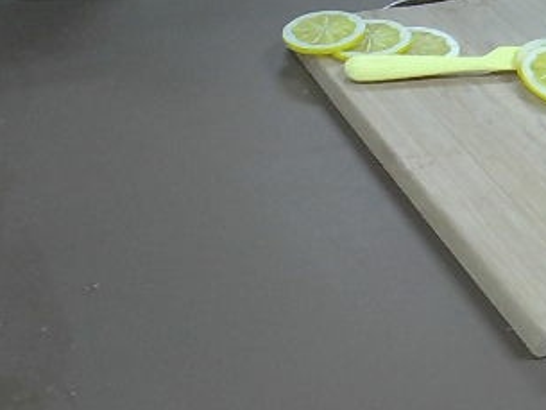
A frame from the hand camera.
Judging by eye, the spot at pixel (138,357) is 0.383 m from the camera.
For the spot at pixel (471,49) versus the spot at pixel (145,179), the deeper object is the spot at pixel (471,49).
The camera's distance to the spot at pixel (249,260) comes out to 0.433 m.
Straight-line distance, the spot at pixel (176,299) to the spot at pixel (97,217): 0.081 m.
